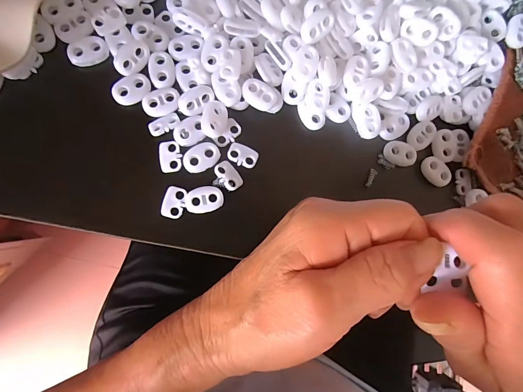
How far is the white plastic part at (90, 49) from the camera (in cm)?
19.0
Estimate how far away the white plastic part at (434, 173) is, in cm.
21.6
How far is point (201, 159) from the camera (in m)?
0.192
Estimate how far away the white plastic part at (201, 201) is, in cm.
19.3
